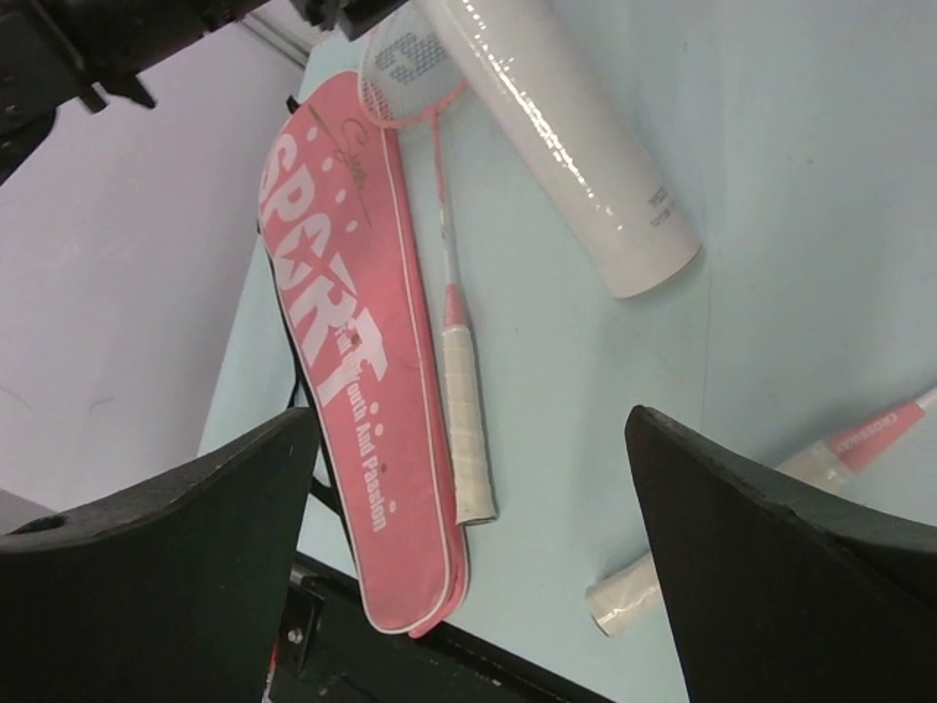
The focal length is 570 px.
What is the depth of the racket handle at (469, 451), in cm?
46.4
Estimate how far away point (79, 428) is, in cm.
73.2
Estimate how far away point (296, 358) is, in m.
0.661
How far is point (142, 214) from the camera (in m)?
0.778
